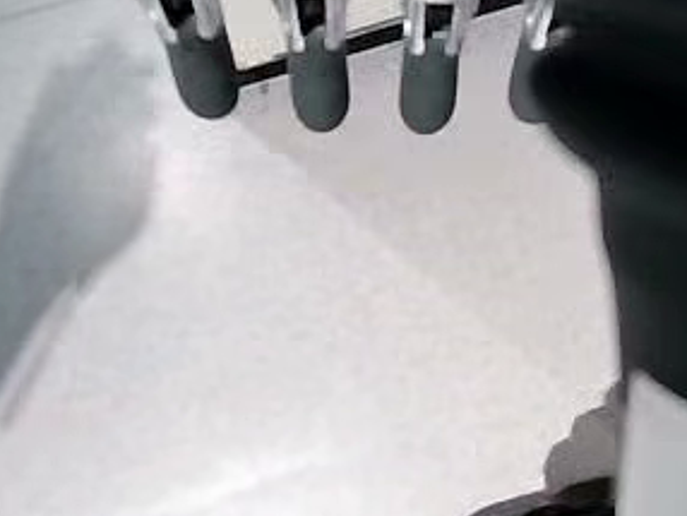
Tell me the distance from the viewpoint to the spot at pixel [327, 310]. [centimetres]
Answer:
Around 63 centimetres
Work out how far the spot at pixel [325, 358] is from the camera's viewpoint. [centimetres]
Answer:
Around 61 centimetres
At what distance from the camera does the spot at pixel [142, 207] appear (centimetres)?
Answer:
Around 70 centimetres
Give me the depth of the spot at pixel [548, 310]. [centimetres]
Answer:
Around 59 centimetres
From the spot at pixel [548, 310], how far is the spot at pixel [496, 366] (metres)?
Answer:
Around 0.06 metres
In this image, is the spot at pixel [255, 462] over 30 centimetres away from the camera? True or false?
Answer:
True
